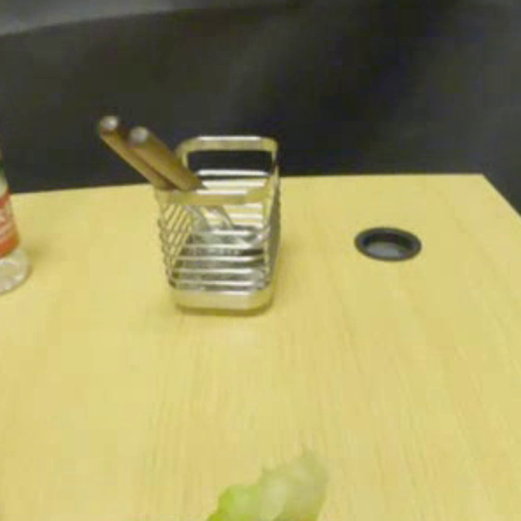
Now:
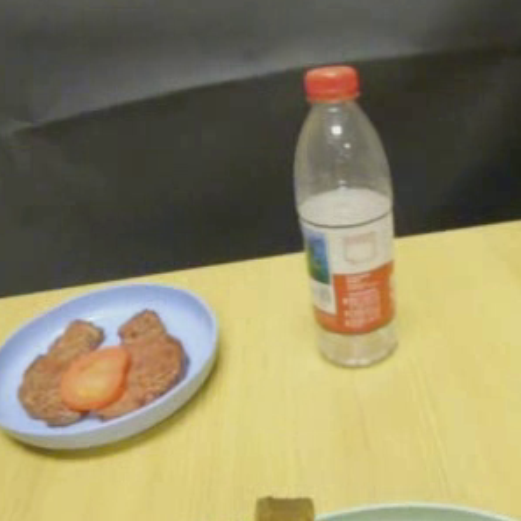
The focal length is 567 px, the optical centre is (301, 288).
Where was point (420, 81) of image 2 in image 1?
[177, 39]
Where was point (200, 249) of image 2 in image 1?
out of view
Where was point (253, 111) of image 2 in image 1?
[22, 62]
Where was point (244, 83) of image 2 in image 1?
[15, 37]
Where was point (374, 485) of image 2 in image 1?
out of view
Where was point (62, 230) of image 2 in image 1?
out of view
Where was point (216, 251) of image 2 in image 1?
out of view
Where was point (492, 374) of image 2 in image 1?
[66, 320]
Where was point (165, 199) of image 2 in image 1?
out of view
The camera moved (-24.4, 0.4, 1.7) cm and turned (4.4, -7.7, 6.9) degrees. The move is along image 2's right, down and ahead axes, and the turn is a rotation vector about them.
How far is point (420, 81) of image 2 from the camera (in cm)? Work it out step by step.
In image 1: (177, 39)
Lens distortion: too large to triangulate
Estimated depth ≈ 62.3 cm
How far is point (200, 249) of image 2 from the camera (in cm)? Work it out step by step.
In image 1: out of view, so can't triangulate
Estimated depth ≈ 70.7 cm
